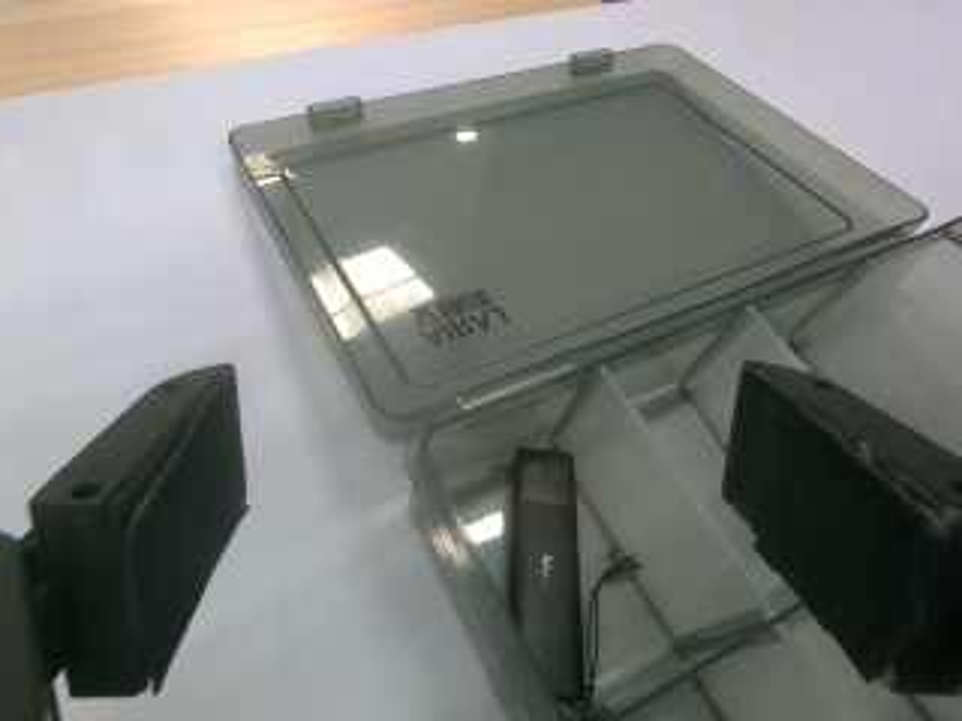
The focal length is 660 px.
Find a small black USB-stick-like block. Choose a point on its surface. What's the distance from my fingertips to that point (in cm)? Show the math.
Where the fingertips would meet: pixel (476, 403), depth ~ 11.4 cm
Small black USB-stick-like block: pixel (542, 515), depth ~ 16.7 cm
Forward = object depth - fingertip depth = 16.7 - 11.4 = 5.3 cm
Right of the fingertips ~ 2.1 cm
Down from the fingertips ~ 3.2 cm
Distance = sqrt(forward**2 + right**2 + down**2) = sqrt(5.3**2 + 2.1**2 + 3.2**2) = 6.5 cm
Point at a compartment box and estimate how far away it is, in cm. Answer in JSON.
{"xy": [572, 232], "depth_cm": 23.5}
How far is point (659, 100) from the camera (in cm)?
28.1
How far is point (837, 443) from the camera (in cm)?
7.6
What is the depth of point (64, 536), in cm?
6.1
